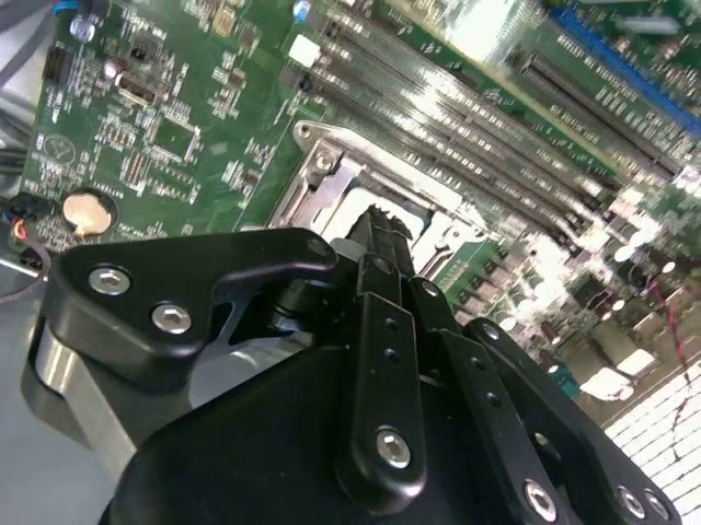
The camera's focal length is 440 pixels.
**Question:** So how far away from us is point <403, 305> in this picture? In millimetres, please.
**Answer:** 120

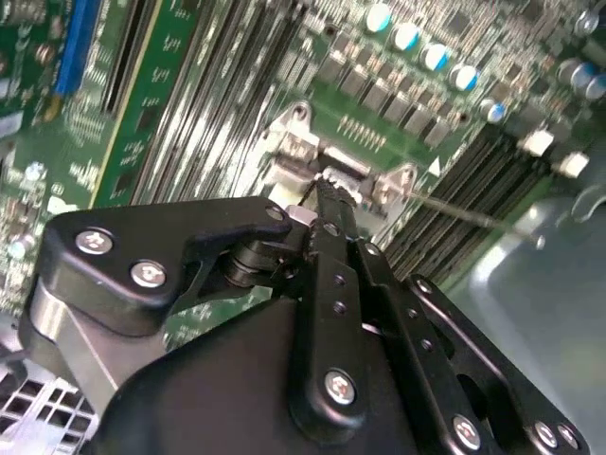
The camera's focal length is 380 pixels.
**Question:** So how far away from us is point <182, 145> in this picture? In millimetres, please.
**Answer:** 163

